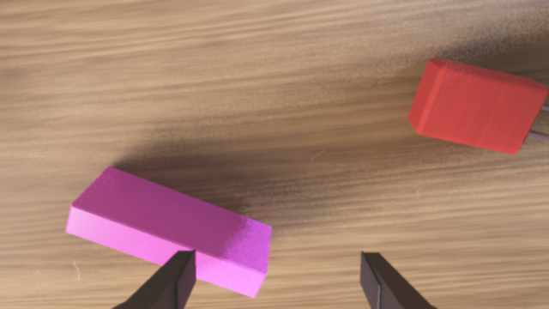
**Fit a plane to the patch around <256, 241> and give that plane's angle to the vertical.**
0°

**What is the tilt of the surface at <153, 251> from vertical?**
90°

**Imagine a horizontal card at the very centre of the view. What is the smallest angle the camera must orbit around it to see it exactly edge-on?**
66°

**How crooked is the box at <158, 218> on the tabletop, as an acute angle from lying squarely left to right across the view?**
22°

